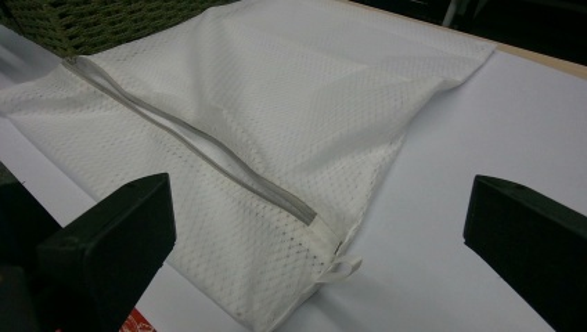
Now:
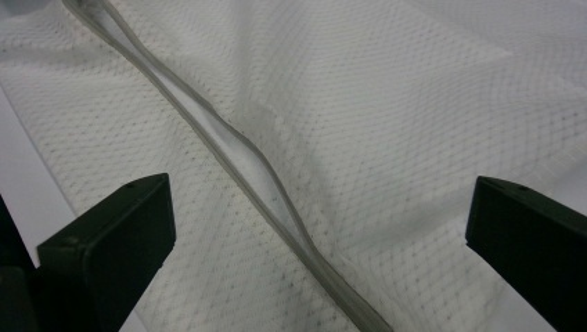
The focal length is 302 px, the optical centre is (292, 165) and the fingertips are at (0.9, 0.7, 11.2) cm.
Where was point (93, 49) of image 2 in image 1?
[88, 95]
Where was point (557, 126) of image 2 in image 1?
[398, 96]
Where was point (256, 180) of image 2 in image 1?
[216, 156]
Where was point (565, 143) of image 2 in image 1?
[403, 104]
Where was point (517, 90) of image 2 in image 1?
[373, 83]
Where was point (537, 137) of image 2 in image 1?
[388, 103]
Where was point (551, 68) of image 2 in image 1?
[392, 70]
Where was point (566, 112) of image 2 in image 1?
[402, 89]
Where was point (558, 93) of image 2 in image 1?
[398, 81]
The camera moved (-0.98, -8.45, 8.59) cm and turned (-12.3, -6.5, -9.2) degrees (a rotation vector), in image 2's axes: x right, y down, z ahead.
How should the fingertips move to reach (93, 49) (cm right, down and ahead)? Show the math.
Match in image 1: (88, 95)
Lens distortion: small
Without the rotation = (88, 95) rotated by (12.3, 6.5, 9.2) degrees = (139, -1)
Disparity in y = -1 - 49 = -50 px
Pixels from centre = -1 - 165 = -166 px
Depth = (focal length × move down - pixels from centre × move ahead) / disparity = (302 × (-8.45) - (-166) × 8.59) / (-50) = (-2551.9 - (-1425.94)) / (-50) = -1125.96 / (-50) = 22.5 cm
Right of the camera ≈ -15.1 cm
Down from the camera ≈ -8.7 cm
Offset = (right, down, depth) - fingertips = (-15.1, -8.7, 22.5) - (0.9, 0.7, 11.2) = (-16.0, -9.4, 11.3) cm
Is that point where the fingertips would close? no
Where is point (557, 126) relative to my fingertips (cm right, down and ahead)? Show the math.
Match in image 1: (398, 96)
Lens distortion: small
Without the rotation = (398, 96) rotated by (12.3, 6.5, 9.2) degrees = (464, 41)
Disparity in x = 464 - 557 = -93 px
Pixels from centre = 464 - 292 = 172 px
Depth = (focal length × move right - pixels from centre × move ahead) / disparity = (302 × (-0.98) - 172 × 8.59) / (-93) = (-295.96 - 1477.48) / (-93) = -1773.44 / (-93) = 19.1 cm
Right of the camera = (x - centre x) × depth / focal length = (557 - 292) × 19.1 / 302 = 16.8 cm
Down from the camera = (y - centre y) × depth / focal length = (126 - 165) × 19.1 / 302 = -2.5 cm
Offset = (right, down, depth) - fingertips = (16.8, -2.5, 19.1) - (0.9, 0.7, 11.2) = (15.9, -3.2, 7.9) cm
Is that point where the fingertips would close? no
